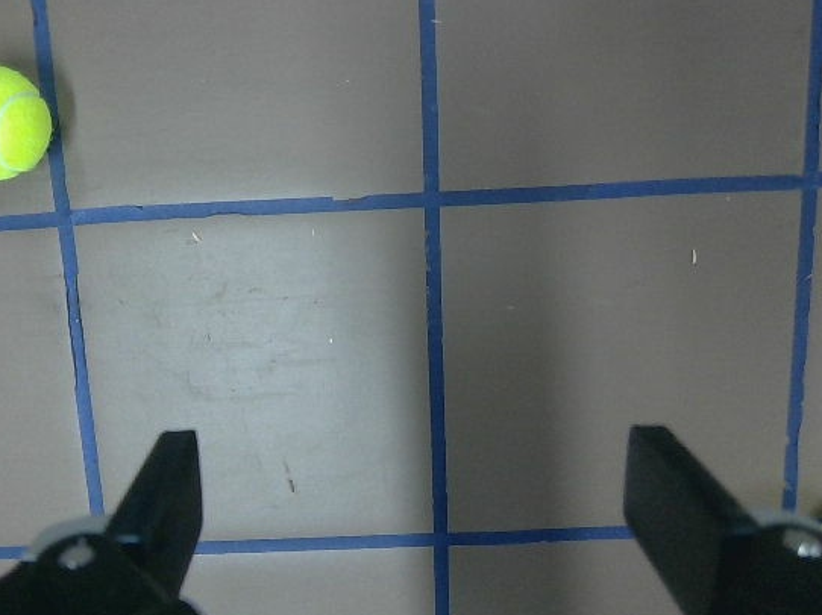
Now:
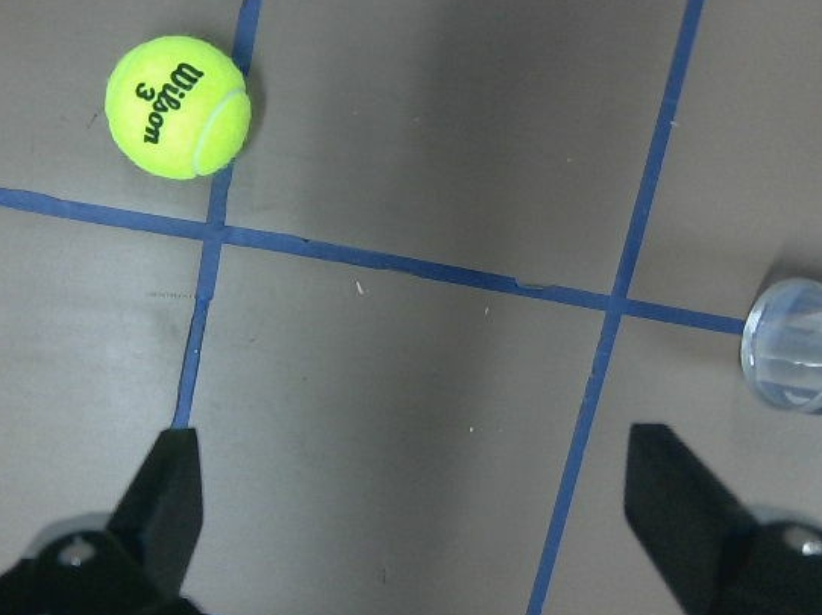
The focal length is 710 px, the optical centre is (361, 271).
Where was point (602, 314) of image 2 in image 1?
[421, 210]
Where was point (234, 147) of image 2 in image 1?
[37, 141]
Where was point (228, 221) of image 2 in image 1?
[72, 206]
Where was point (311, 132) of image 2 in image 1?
[118, 114]
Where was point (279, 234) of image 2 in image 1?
[117, 206]
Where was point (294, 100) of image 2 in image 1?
[97, 91]
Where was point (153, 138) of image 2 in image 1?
out of view
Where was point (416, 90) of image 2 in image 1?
[195, 55]
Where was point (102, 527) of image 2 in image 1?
on the gripper
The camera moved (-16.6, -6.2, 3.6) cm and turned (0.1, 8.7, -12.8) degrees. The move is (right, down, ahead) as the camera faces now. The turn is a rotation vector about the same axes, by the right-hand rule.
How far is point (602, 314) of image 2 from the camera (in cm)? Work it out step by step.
In image 1: (421, 210)
Lens distortion: small
Without the rotation = (421, 210) rotated by (-0.1, -8.7, 12.8) degrees = (326, 214)
Shift in x = 326 - 602 = -276 px
Pixels from centre = 326 - 361 = -35 px
Depth = (focal length * move right - pixels from centre * move ahead) / shift = (710 * (-16.6) - (-35) * 3.6) / (-276) = (-11786 - (-126)) / (-276) = -11660 / (-276) = 42.2 cm
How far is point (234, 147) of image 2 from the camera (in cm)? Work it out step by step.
In image 1: (37, 141)
Lens distortion: small
Without the rotation = (37, 141) rotated by (-0.1, -8.7, 12.8) degrees = (-62, 45)
Shift in x = -62 - 234 = -296 px
Pixels from centre = -62 - 361 = -423 px
Depth = (focal length * move right - pixels from centre * move ahead) / shift = (710 * (-16.6) - (-423) * 3.6) / (-296) = (-11786 - (-1522.8)) / (-296) = -10263.2 / (-296) = 34.7 cm
